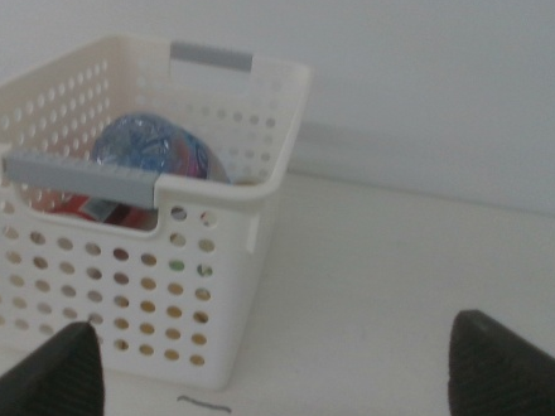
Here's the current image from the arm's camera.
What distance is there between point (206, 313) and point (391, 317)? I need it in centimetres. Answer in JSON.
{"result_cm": 19.9}
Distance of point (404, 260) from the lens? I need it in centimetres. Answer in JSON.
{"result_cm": 53.8}
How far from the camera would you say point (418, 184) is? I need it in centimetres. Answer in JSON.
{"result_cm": 66.1}
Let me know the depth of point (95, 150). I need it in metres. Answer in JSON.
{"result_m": 0.432}
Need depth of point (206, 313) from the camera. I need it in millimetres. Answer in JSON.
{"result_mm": 310}
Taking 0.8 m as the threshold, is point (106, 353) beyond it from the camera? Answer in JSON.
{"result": false}
